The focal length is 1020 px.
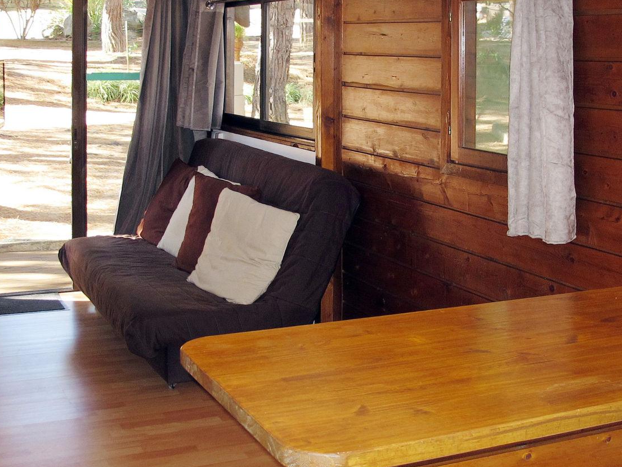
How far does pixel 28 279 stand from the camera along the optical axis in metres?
6.76

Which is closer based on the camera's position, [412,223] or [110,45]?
[412,223]

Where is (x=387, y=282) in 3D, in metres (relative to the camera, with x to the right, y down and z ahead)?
(0.36, 0.23, 4.79)

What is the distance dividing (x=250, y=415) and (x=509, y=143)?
6.27ft

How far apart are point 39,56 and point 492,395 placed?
6093mm

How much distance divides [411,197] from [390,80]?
0.54 metres

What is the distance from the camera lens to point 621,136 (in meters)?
3.24

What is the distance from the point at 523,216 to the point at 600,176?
0.98 ft

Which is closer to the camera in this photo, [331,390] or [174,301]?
[331,390]

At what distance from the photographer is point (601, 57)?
130 inches

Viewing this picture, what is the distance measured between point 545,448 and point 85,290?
12.3ft

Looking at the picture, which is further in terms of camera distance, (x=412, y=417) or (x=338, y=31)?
(x=338, y=31)

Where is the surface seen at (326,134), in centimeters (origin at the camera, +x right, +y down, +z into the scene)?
(8, -49, 509)

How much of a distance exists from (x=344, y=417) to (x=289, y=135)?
394cm

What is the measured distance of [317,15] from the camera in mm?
5083

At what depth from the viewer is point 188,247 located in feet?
17.6

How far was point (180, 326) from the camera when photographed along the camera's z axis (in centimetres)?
448

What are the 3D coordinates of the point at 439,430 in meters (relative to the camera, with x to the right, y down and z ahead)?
(0.22, 0.34, 1.77)

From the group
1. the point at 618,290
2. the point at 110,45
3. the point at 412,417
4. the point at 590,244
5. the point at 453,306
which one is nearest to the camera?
the point at 412,417

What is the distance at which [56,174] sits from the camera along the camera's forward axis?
791cm

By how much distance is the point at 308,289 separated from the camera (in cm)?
469

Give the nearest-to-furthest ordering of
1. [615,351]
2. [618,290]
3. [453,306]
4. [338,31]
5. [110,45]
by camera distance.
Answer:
[615,351]
[618,290]
[453,306]
[338,31]
[110,45]

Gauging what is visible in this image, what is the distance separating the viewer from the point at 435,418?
183cm
